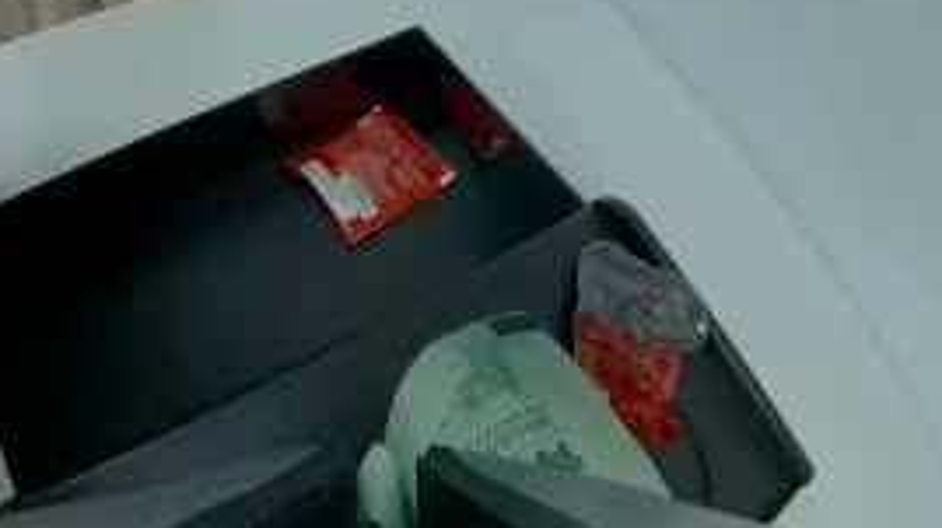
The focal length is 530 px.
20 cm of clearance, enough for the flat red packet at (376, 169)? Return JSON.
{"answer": true}

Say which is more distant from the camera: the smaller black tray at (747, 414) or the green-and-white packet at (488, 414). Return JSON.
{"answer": "smaller black tray"}

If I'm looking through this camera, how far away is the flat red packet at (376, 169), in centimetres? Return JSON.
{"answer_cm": 27.4}

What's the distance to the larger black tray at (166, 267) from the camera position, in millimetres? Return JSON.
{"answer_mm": 241}

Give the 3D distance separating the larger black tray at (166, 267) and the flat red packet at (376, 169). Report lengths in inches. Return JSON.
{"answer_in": 4.6}

